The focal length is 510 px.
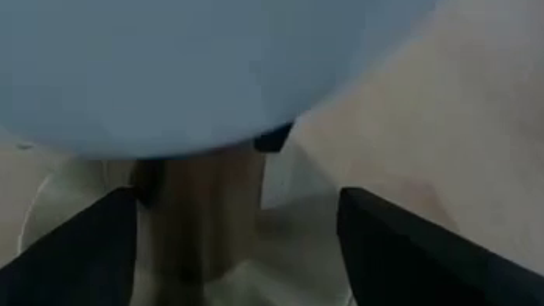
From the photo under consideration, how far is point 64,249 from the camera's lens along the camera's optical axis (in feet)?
0.234

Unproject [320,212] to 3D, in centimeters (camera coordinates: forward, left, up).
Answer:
(16.8, -1.5, -1.9)

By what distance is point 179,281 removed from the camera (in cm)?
13.4

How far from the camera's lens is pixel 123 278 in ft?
0.296

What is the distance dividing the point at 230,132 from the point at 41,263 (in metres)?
0.035

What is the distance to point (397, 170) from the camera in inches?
7.79

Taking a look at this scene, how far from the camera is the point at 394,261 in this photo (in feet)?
0.287

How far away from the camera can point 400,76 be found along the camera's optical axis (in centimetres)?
23.9

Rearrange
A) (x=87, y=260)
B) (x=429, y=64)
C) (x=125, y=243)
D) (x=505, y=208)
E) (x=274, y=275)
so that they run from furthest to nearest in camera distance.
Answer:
(x=429, y=64), (x=505, y=208), (x=274, y=275), (x=125, y=243), (x=87, y=260)

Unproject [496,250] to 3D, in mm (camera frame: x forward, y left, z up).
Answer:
(178, -71, -31)

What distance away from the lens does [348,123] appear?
21.3 centimetres

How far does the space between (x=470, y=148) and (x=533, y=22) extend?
114 mm

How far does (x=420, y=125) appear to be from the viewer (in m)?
0.217

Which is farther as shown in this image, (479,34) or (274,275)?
(479,34)

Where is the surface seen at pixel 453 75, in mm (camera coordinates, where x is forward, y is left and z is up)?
(243, -81, 36)

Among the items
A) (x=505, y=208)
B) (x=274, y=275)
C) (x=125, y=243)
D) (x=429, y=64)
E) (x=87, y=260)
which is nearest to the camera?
(x=87, y=260)

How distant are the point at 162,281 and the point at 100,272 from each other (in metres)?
0.060

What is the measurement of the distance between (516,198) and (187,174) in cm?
13.7

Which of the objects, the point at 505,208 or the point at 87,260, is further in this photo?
the point at 505,208

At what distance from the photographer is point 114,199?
0.305 ft

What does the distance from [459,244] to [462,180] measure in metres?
0.121

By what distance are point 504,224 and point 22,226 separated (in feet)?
0.530

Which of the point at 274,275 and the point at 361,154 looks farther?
the point at 361,154
